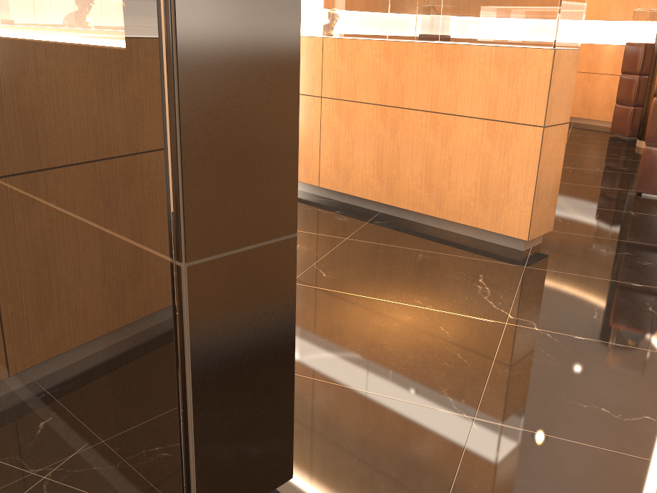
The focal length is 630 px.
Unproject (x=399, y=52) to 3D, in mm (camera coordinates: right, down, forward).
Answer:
(570, -1544, 5043)

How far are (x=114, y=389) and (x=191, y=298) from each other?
0.95 ft

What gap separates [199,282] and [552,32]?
136 inches

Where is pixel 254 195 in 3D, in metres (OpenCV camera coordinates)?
(-0.20, -0.14, 1.73)

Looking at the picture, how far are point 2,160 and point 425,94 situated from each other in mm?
4137

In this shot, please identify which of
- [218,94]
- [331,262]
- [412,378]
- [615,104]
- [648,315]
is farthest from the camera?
[615,104]

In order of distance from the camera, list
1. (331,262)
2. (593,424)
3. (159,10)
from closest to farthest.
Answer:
(159,10) < (593,424) < (331,262)

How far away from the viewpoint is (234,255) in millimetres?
1735

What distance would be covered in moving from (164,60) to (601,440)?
2174mm

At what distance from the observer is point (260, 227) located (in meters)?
1.78

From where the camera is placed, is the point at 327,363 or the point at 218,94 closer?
the point at 218,94

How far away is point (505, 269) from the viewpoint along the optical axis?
4.34m

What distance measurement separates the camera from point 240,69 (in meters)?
1.60

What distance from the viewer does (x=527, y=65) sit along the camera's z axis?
434 cm

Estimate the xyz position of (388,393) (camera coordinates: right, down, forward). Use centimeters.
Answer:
(27, 65, 280)

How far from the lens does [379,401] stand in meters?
2.75

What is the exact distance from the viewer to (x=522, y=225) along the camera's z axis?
15.2ft

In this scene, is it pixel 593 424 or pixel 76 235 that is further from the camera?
pixel 593 424

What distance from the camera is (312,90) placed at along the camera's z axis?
5799mm

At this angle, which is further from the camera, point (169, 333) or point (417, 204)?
point (417, 204)

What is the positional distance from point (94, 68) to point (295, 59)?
58 centimetres

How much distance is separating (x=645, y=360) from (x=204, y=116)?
8.65 ft

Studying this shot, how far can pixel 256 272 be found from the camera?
1811 millimetres
